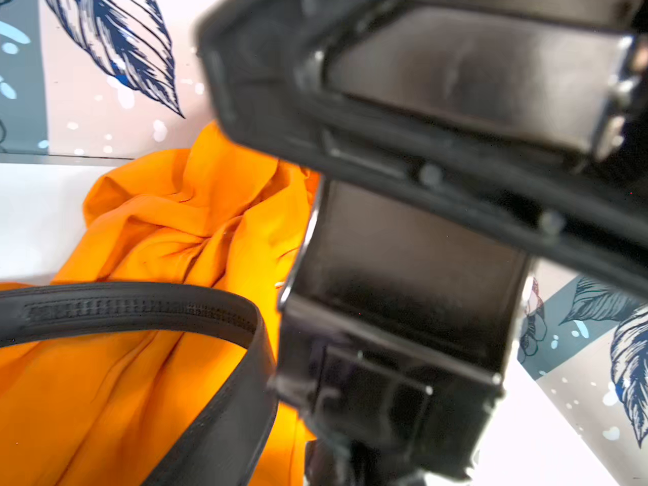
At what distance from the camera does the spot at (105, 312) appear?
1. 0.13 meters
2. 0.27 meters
2.
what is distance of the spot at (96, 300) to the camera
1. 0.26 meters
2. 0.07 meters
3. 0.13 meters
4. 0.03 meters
1.
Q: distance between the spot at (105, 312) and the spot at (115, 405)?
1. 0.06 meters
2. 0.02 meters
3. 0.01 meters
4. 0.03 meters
1.
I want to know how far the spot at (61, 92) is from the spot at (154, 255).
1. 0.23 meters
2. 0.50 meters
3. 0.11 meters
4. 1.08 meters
1.
